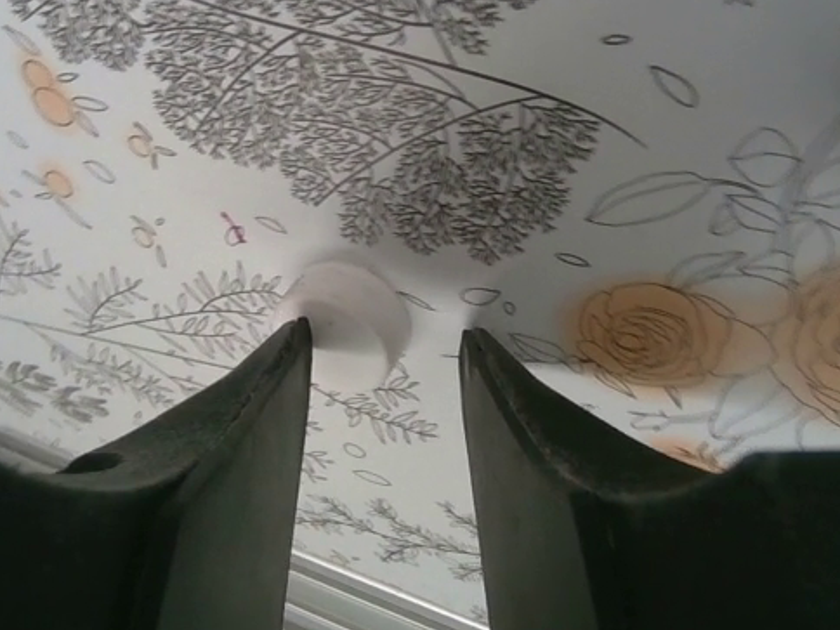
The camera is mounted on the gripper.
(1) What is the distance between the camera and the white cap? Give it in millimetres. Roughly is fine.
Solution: 150 millimetres
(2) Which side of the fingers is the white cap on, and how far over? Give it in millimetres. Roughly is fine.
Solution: left by 7 millimetres
